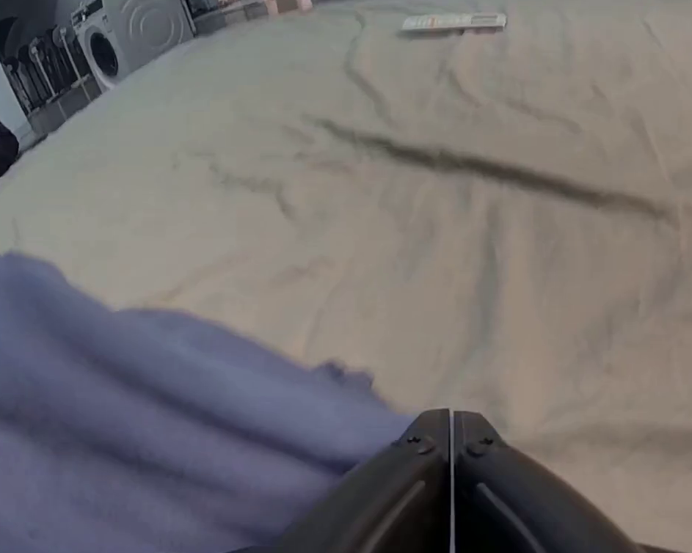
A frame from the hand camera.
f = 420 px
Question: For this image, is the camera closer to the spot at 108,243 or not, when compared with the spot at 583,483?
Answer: No

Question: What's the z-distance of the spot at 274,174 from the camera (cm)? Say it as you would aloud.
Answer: Thirty-five centimetres

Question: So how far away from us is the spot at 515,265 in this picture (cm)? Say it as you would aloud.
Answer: Twenty-one centimetres

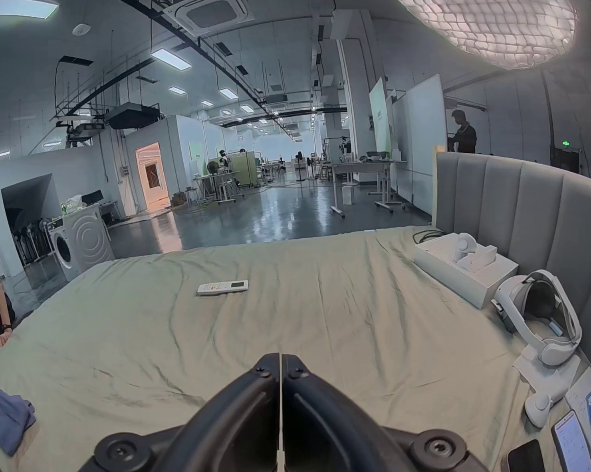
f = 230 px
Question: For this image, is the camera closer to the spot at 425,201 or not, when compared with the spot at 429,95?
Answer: No

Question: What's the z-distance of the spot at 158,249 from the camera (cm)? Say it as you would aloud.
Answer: Two hundred ninety-seven centimetres

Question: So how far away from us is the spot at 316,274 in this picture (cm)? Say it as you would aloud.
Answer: Sixty-nine centimetres

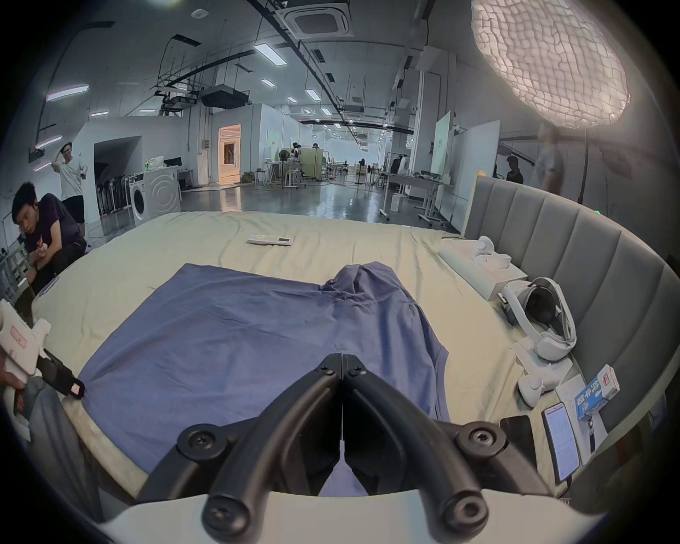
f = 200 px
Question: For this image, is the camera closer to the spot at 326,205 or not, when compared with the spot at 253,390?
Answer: No

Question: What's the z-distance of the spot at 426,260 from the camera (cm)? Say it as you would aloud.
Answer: Sixty-five centimetres

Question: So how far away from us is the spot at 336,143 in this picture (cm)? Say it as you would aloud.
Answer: Six hundred one centimetres

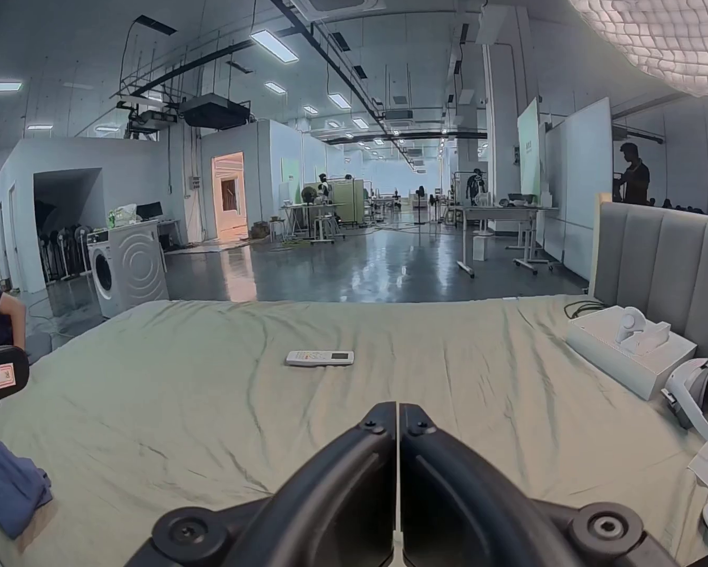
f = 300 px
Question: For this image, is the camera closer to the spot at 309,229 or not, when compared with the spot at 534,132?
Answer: No

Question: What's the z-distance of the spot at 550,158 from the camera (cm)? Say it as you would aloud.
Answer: Three hundred twenty-two centimetres

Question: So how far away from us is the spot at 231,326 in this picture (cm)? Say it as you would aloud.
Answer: Ninety-three centimetres

